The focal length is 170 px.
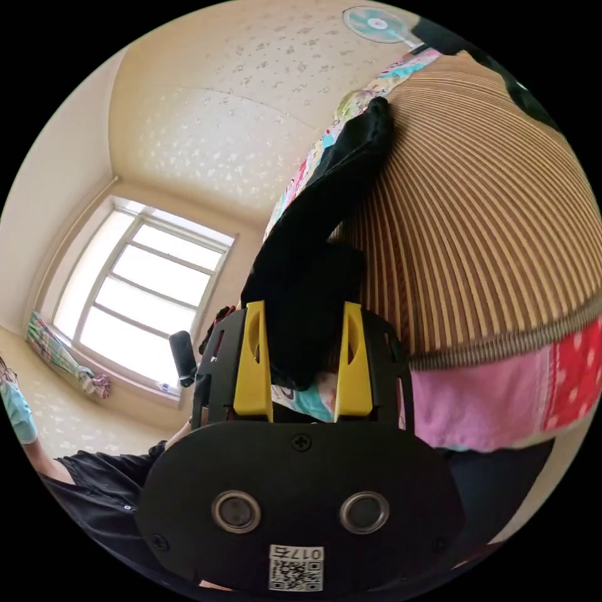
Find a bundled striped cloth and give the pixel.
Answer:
[63, 360]

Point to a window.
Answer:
(147, 276)

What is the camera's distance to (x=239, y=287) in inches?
68.14
